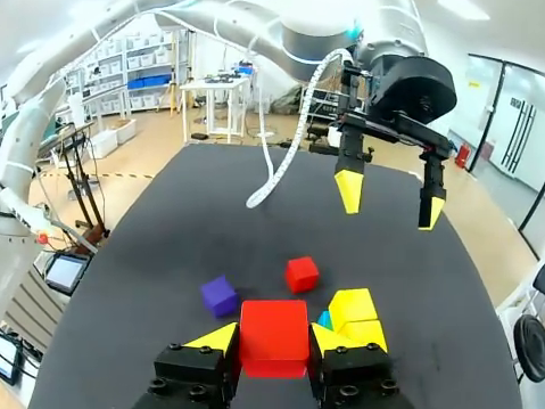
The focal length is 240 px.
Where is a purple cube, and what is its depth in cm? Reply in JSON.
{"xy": [221, 297], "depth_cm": 24.5}
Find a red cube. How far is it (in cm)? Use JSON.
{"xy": [302, 272], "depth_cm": 28.4}
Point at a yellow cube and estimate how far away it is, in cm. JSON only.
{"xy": [352, 304], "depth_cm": 18.7}
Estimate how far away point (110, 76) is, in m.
2.79
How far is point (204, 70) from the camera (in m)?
3.13
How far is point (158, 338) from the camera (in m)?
0.23
